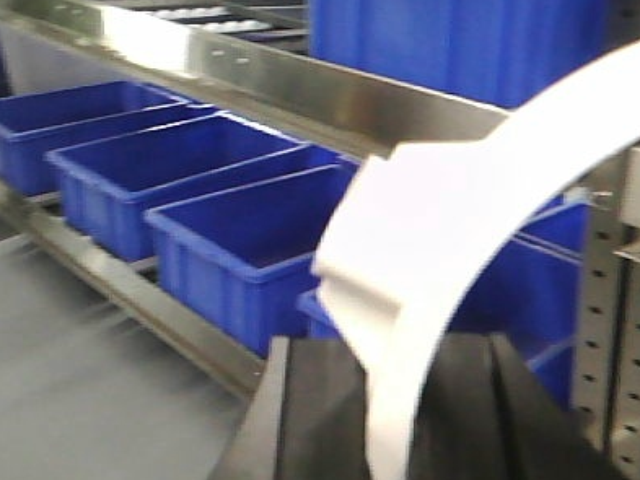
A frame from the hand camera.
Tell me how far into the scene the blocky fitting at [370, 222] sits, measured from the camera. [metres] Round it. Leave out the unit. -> 0.10
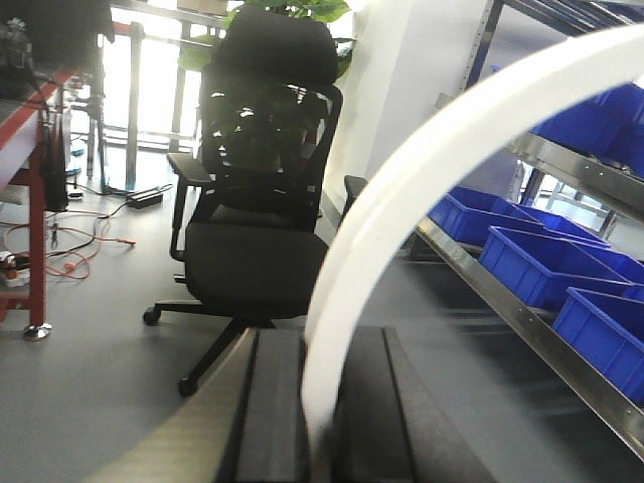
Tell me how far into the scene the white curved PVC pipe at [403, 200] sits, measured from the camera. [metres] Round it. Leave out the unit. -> 0.08
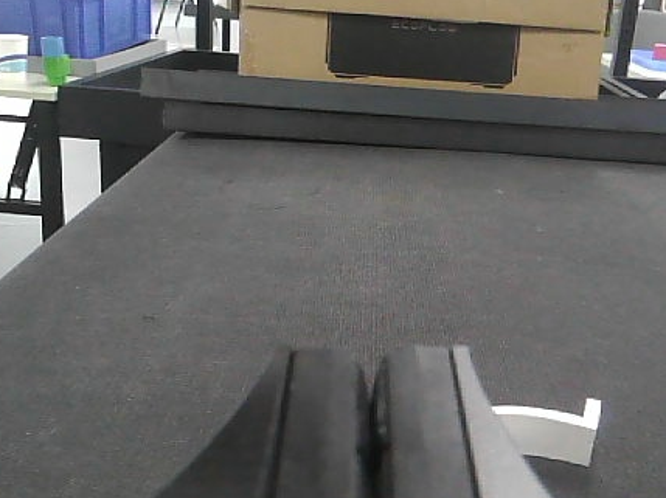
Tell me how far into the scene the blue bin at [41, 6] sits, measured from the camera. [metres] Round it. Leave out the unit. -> 1.50
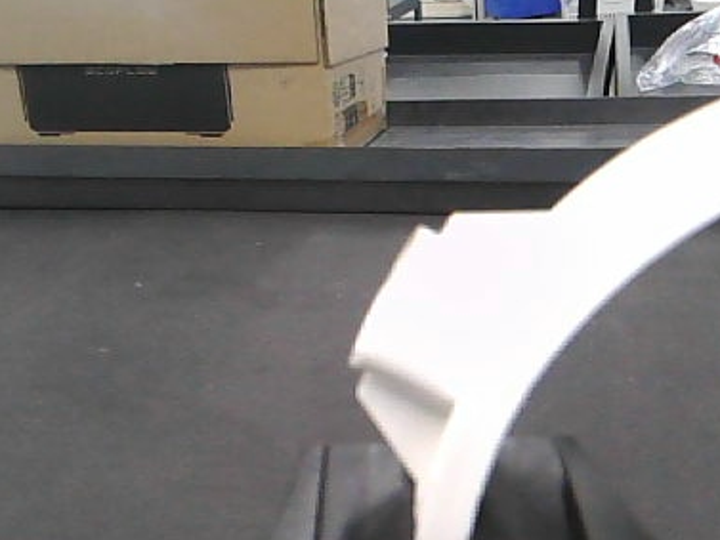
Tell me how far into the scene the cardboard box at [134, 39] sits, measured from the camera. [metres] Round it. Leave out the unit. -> 1.02
